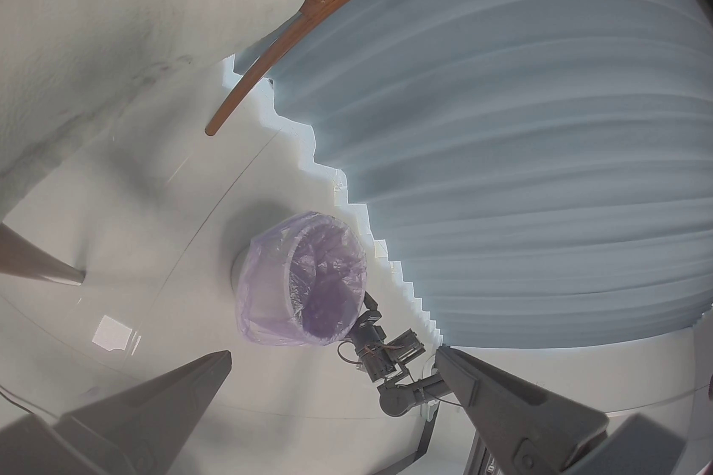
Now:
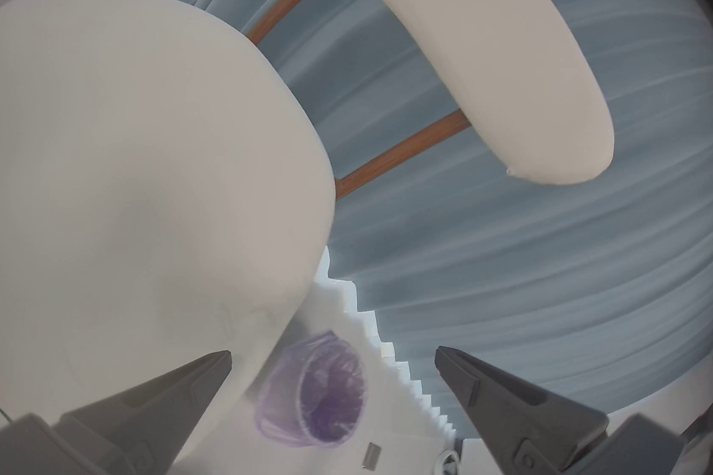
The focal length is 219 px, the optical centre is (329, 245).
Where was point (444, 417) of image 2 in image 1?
[433, 323]
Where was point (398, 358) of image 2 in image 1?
[391, 257]
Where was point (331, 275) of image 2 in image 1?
[317, 159]
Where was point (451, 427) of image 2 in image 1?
[439, 332]
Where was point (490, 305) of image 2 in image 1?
[495, 200]
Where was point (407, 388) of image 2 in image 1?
[400, 290]
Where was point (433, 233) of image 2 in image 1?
[437, 102]
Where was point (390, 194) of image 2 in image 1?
[386, 47]
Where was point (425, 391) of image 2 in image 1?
[416, 294]
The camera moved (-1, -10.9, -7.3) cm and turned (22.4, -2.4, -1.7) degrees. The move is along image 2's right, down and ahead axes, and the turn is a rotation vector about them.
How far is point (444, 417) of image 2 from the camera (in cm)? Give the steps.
Match in image 1: (433, 323)
Lens distortion: too large to triangulate
Depth ≈ 130.1 cm
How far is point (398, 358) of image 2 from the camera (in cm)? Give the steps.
Match in image 1: (391, 257)
Lens distortion: too large to triangulate
Depth ≈ 97.8 cm
